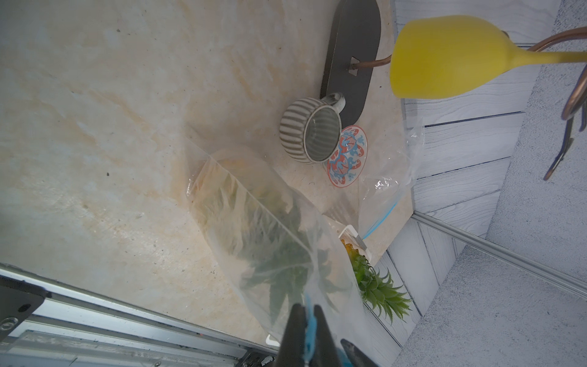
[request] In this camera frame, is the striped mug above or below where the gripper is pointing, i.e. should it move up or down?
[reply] up
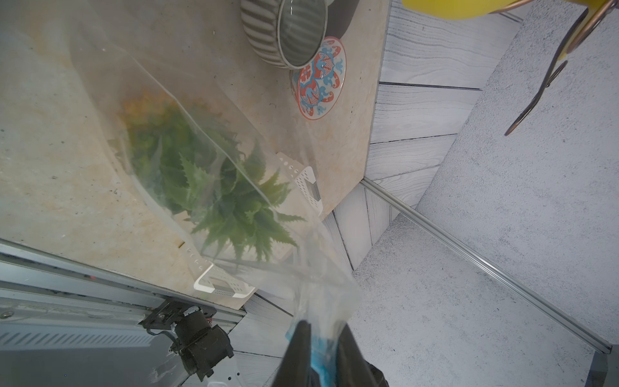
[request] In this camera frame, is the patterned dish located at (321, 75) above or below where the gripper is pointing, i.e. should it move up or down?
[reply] up
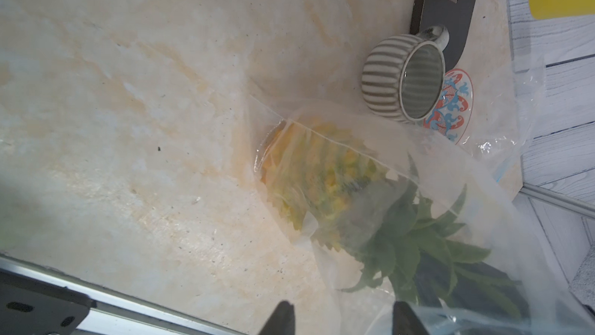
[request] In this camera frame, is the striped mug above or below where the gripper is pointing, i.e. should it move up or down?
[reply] up
